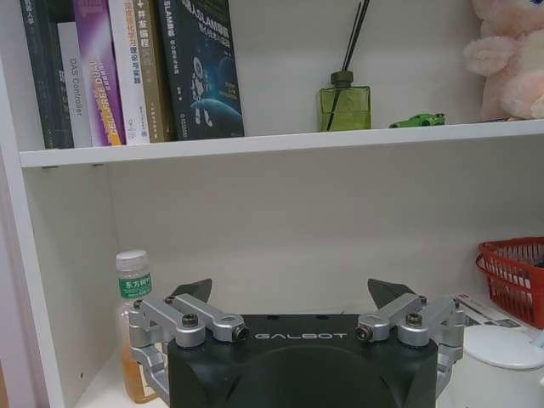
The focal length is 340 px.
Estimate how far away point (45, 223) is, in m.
0.42
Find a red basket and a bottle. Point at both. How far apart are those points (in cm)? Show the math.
Red basket: at (507, 263), depth ≈ 56.9 cm
Bottle: at (344, 104), depth ≈ 60.0 cm
Difference across the image ≈ 39.1 cm
Depth difference = 60.0 - 56.9 = 3.1 cm
Distance = √(difference across the image² + depth difference²) = √(39.1² + 3.1²) = 39.2 cm
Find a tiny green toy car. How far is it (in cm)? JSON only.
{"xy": [423, 119], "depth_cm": 45.8}
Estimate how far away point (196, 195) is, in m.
0.65
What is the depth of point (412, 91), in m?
0.64
